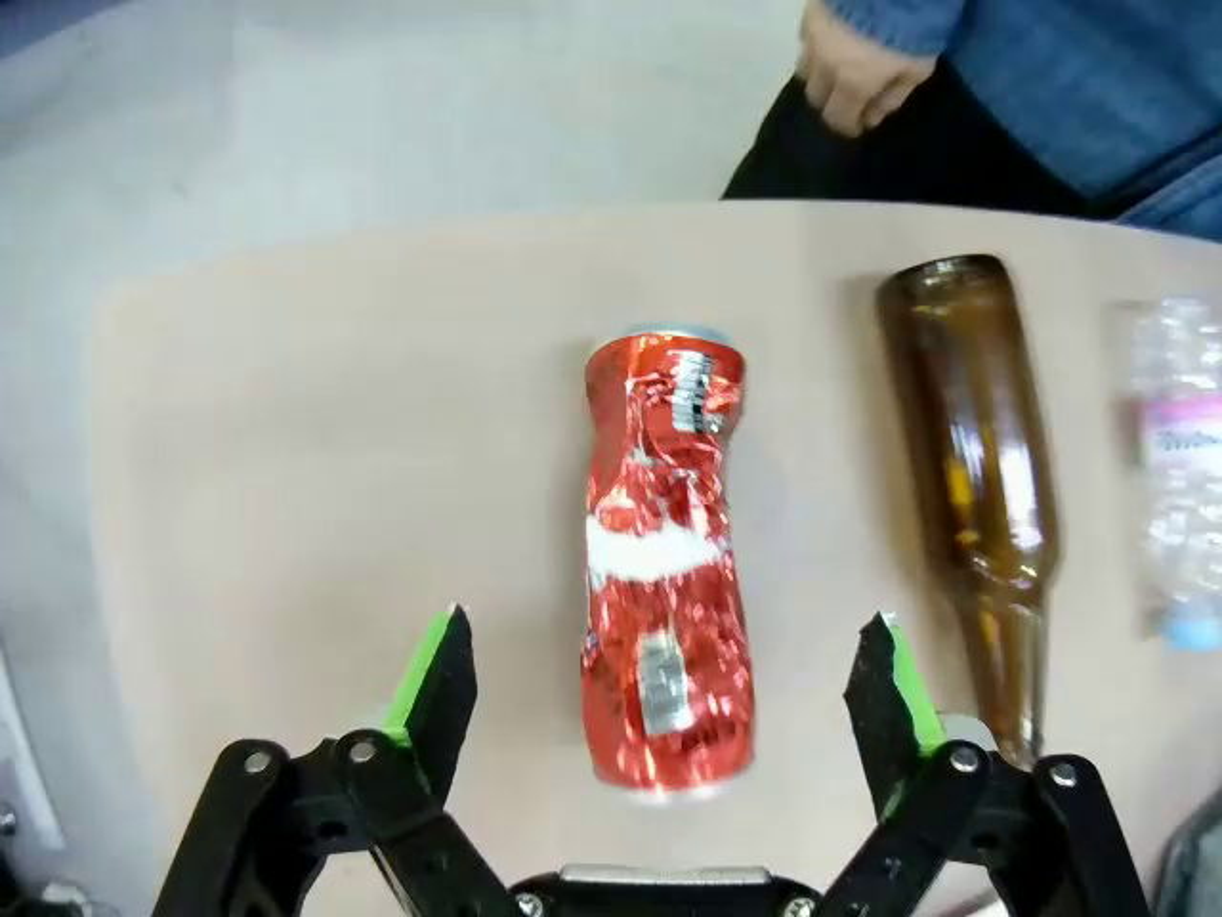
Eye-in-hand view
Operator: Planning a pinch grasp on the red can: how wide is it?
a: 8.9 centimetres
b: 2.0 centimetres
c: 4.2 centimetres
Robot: c
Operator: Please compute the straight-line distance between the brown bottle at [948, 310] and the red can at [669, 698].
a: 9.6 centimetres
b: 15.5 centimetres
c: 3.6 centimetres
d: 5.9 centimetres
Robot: b
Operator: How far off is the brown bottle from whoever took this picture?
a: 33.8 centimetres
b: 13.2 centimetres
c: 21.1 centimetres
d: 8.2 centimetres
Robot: c
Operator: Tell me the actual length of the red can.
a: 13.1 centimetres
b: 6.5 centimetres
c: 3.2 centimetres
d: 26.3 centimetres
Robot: a
